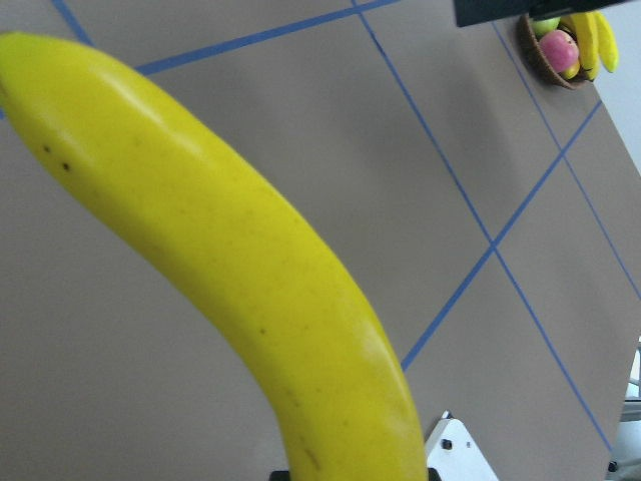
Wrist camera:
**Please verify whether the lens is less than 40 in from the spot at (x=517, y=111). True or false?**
true

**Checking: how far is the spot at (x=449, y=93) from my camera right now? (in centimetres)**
Maybe 67.3 cm.

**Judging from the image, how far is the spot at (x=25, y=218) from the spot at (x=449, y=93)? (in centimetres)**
Best guess: 56.1 cm.

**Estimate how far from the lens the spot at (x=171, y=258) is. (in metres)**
Around 0.108 m.

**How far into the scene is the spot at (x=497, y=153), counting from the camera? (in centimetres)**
Close to 69.9 cm.

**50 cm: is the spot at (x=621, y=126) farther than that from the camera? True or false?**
true

